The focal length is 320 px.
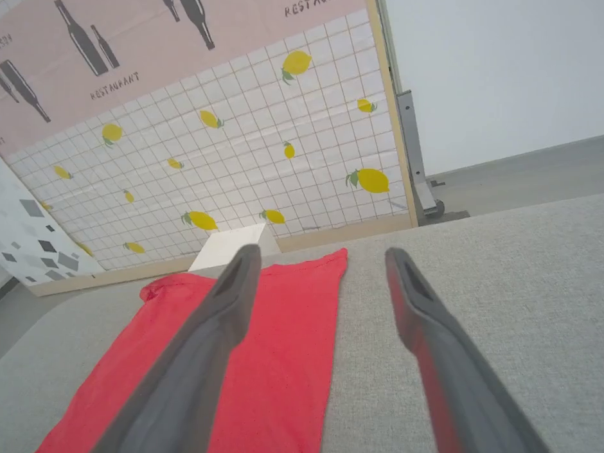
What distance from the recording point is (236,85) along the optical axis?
813mm

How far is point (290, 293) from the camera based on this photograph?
403 millimetres

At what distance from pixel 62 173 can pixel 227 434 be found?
1.14m

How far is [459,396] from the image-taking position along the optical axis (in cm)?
6.0

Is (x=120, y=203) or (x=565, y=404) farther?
(x=120, y=203)

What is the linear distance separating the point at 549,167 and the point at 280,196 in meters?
0.85

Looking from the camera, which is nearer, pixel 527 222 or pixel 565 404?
pixel 565 404

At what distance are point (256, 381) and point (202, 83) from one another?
76.3 cm

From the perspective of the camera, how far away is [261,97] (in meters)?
0.82

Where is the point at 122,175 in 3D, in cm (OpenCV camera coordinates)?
(-57.6, -16.4, 103.3)

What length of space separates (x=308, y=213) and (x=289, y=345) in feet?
2.27

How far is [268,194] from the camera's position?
3.250ft

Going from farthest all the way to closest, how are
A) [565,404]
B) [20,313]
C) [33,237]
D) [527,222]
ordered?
1. [20,313]
2. [33,237]
3. [527,222]
4. [565,404]

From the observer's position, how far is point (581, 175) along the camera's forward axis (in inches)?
34.71

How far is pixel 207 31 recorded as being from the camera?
748mm

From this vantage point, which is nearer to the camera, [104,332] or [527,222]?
[527,222]

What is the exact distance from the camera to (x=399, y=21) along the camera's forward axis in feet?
2.69

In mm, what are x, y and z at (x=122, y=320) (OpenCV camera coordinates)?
(-274, 144, 492)

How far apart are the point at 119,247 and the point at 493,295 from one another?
1.29m

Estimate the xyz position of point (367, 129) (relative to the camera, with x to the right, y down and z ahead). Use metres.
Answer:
(0.173, -0.254, 0.822)

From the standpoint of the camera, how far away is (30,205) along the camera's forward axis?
3.863 ft

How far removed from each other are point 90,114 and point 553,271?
112.0cm

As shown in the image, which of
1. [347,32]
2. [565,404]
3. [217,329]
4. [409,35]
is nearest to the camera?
[217,329]
